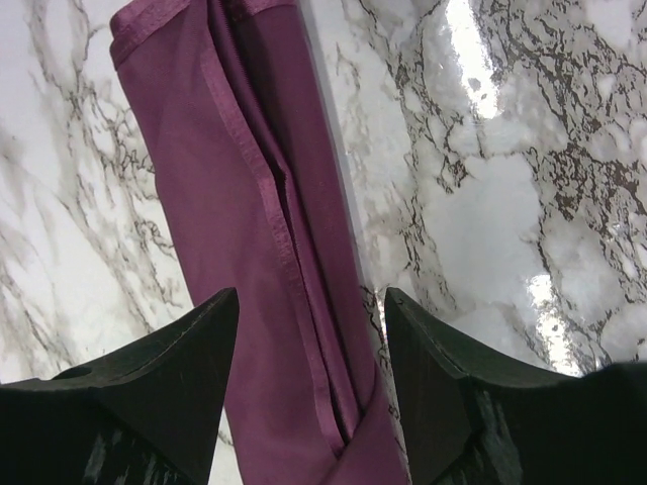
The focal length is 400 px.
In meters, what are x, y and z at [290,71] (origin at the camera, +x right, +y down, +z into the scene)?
(-0.014, -0.067, 0.152)

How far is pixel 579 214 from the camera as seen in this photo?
13.8 cm

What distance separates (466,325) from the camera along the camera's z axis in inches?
6.35

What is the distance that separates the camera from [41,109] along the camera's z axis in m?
0.220

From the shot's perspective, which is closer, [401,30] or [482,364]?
[482,364]

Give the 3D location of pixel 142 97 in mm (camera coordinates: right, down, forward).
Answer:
(-80, -64, 171)

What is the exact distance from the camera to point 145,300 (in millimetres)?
223

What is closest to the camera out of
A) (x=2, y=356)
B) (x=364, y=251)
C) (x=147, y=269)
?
(x=364, y=251)

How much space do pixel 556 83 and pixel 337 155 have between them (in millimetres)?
82

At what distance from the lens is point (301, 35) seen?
0.495 feet

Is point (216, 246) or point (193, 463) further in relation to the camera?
point (216, 246)

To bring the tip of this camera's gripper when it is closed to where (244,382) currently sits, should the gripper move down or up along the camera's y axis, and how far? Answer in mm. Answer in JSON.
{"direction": "down", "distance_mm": 45}

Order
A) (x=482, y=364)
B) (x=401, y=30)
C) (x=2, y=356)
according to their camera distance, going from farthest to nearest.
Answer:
(x=2, y=356), (x=401, y=30), (x=482, y=364)

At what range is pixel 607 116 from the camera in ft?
0.424

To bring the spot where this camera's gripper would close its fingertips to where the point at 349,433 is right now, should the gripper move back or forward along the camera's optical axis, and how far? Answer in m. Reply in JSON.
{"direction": "forward", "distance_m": 0.019}

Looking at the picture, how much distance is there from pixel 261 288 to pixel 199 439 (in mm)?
76

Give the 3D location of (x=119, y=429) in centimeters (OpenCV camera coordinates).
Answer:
(-3.3, 3.0, 6.3)

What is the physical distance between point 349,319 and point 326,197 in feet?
0.168

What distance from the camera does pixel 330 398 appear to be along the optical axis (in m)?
0.167

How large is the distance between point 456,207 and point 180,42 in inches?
4.94

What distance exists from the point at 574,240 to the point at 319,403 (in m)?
0.118

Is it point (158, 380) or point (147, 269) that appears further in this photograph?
point (147, 269)

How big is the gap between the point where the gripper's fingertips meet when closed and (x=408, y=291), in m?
0.044

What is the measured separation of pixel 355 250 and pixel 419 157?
0.047m

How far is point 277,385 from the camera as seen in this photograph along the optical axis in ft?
0.587

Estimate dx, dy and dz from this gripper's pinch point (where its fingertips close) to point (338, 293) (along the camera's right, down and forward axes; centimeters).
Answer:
(1.1, 0.0, 1.5)

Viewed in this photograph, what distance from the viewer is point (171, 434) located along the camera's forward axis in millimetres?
84
